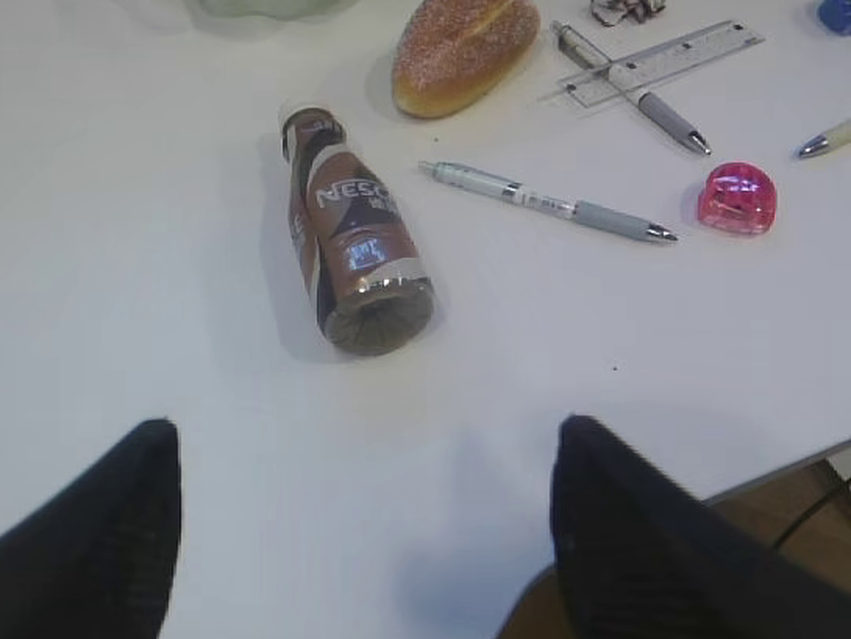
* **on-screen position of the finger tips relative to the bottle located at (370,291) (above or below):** Below.
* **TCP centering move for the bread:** Right: 0.07 meters, up: 0.04 meters.
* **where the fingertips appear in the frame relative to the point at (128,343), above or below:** Below.
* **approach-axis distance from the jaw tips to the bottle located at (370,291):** 0.22 meters.
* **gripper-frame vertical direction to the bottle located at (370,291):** Down.
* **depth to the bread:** 0.46 meters.
